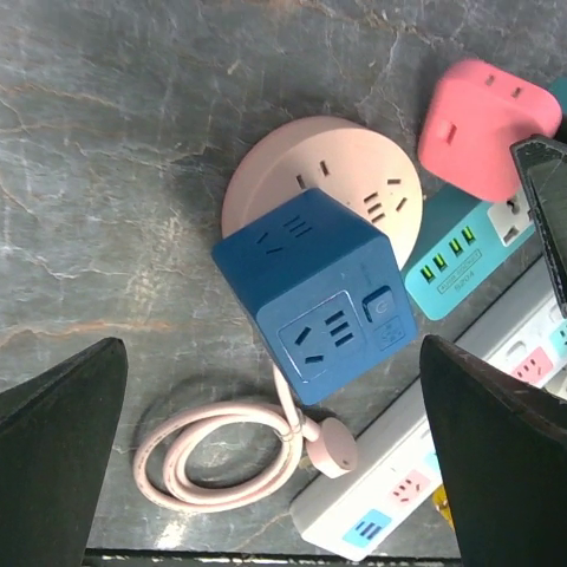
Q1. Looking at the image, does the blue cube plug at x=305, y=265 sit to the right of the end effector? (Y/N)
A1. Y.

Q2. camera to the blue cube plug at x=305, y=265 distance pls
A rough figure will do.
A2. 7 inches.

